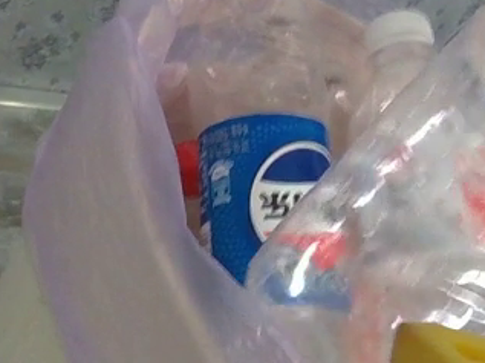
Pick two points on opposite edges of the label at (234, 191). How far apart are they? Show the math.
Physical size ≈ 5.9 cm
Edges: (203, 233), (291, 115)
Apparent size = √((291 - 203)² + (233 - 115)²) = 147 px
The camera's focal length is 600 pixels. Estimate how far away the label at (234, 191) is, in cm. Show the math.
Distance from the camera = focal length · physical size / apparent size = 600 · 5.9 / 147 = 24.1 cm
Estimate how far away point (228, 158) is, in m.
0.240
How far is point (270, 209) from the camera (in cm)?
22.8
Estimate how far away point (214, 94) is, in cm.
27.3
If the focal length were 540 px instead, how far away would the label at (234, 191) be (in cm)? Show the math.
Distance from the camera = focal length · physical size / apparent size = 540 · 5.9 / 147 = 21.7 cm
